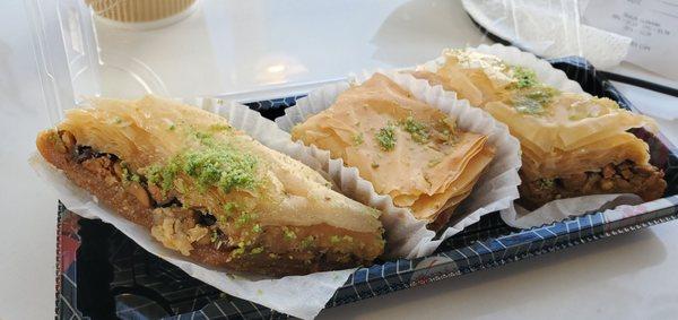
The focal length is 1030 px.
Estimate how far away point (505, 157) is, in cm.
30.3
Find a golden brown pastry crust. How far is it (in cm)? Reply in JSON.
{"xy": [209, 189], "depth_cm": 25.8}
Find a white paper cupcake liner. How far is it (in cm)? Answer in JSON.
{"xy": [402, 218], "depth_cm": 27.7}
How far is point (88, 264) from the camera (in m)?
0.269
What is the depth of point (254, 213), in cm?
25.7
